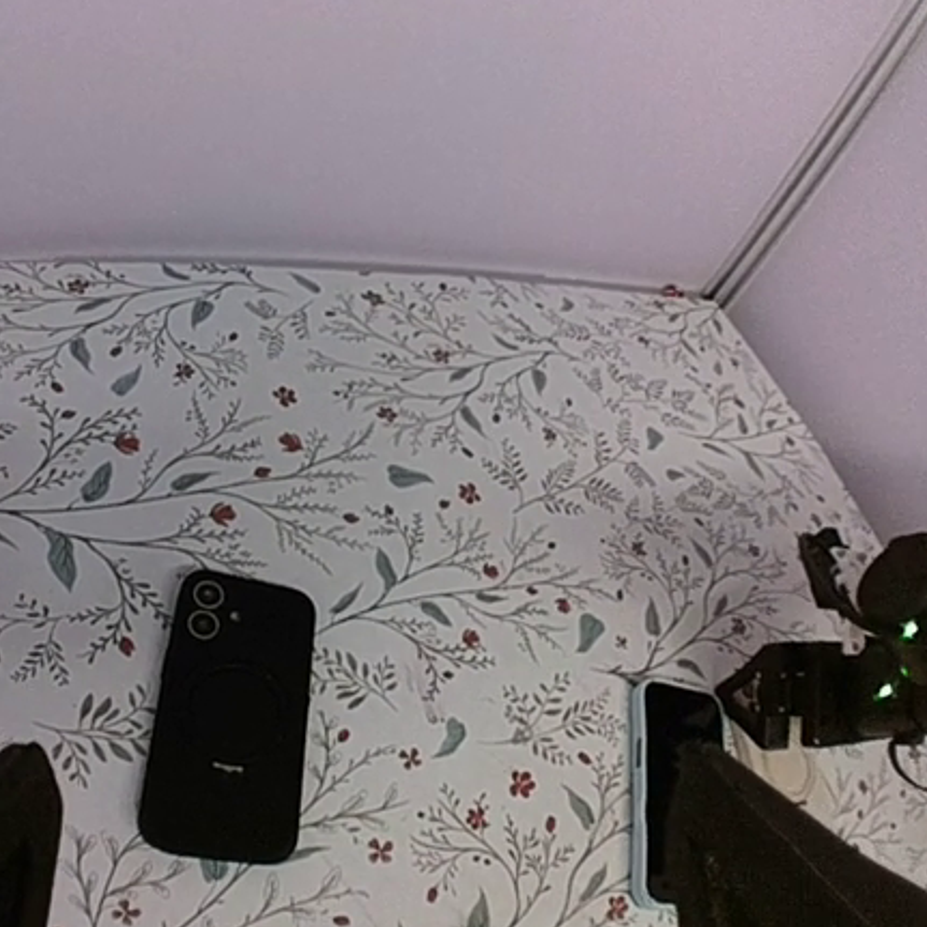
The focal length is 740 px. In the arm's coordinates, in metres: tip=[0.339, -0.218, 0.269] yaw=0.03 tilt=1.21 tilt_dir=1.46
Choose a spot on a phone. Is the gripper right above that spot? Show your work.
Phone: at (224, 762)
Going straight down, the gripper lands at: (163, 904)
Gap right in the picture ≈ 0.021 m
Gap up in the picture ≈ 0.072 m
Picture right, in the arm's axes = (cos(yaw), sin(yaw)) = (cos(0.03), sin(0.03)) = (1.000, 0.030)
Picture up, in the arm's axes = (-sin(yaw), cos(yaw)) = (-0.030, 1.000)
Move = gap right * picture right + gap up * picture up = 0.021 * (1.000, 0.030) + 0.072 * (-0.030, 1.000) = (0.019, 0.073) m
New position = tip + move = (0.339, -0.218) + (0.019, 0.073) = (0.358, -0.145) m
Distance to move = sqrt(0.019^2 + 0.073^2) = 0.075 m
Lined up (within 0.02 m)? 0.075 >= 0.02, so no
